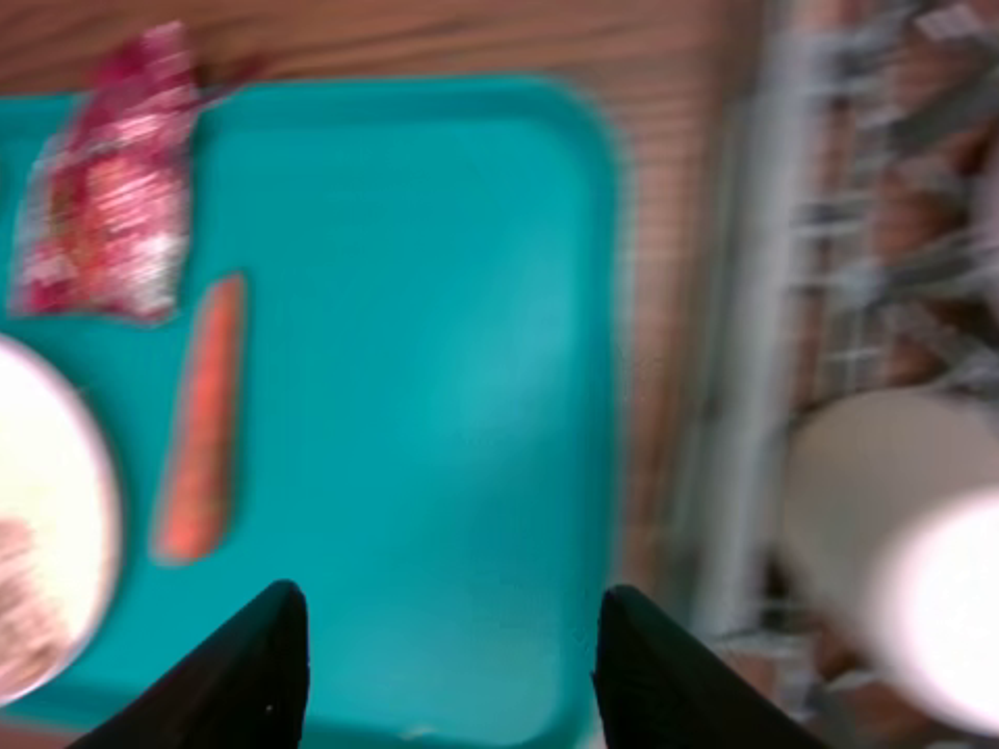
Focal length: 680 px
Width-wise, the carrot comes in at 0.025 meters.
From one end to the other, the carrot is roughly 0.131 meters.
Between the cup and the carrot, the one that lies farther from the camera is the carrot.
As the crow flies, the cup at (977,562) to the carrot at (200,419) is 0.273 meters.
